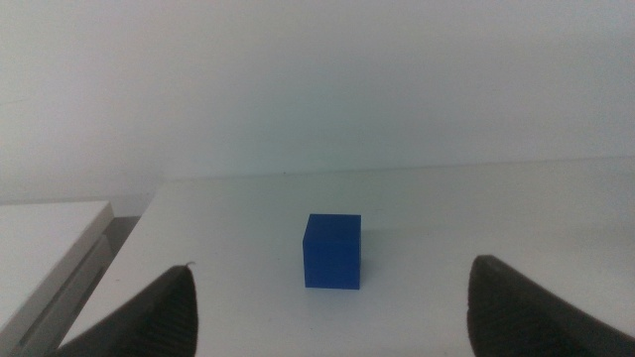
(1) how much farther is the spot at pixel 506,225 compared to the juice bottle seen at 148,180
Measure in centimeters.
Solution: No juice bottle in view.
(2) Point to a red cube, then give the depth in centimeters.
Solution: Red cube not visible.
